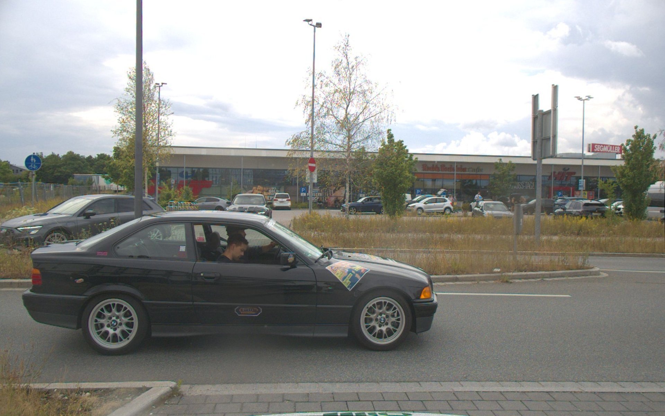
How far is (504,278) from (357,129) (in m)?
14.3

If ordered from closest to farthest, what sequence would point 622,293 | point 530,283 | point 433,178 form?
point 622,293, point 530,283, point 433,178

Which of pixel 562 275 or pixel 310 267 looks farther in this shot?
pixel 562 275

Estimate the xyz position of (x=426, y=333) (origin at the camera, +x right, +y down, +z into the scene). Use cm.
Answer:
(102, 142, 647)

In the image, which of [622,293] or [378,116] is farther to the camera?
[378,116]

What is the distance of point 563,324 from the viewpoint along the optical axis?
23.2ft

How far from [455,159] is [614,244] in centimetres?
5144

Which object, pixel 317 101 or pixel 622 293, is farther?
pixel 317 101

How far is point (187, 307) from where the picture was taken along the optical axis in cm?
548

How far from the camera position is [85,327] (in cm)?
545

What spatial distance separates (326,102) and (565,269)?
50.1 ft

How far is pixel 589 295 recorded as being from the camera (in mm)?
8984

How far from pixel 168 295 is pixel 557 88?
14.6 meters

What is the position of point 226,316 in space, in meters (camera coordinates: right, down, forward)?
(-1.08, 1.04, 5.46)

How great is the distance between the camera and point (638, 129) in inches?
1160

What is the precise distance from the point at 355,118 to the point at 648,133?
1661cm

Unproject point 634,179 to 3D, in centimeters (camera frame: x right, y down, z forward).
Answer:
(1549, -124, 2920)

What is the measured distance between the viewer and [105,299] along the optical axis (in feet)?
18.0

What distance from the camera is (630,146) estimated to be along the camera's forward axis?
96.2 ft

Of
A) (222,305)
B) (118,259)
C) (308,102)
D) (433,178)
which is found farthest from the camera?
(433,178)

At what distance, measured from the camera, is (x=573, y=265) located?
11364 millimetres

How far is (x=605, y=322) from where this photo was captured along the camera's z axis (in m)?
7.15

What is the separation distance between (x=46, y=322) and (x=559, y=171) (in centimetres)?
7665
